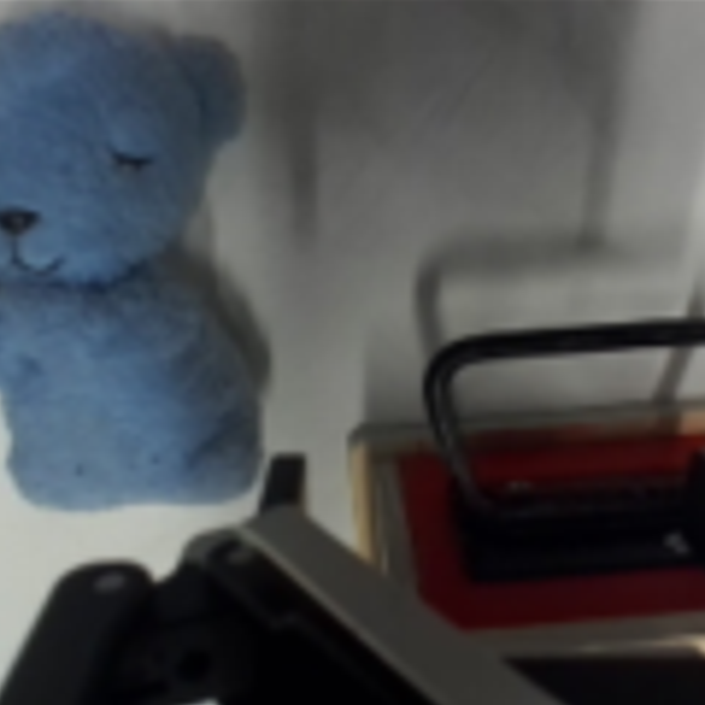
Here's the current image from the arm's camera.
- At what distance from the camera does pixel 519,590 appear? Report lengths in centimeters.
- 20.8 centimeters
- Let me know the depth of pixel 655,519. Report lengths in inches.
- 8.8 inches
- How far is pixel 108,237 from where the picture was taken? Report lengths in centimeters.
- 18.3 centimeters
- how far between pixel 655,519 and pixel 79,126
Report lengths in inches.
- 8.0 inches
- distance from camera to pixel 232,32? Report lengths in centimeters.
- 21.0 centimeters
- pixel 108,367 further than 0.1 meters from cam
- yes
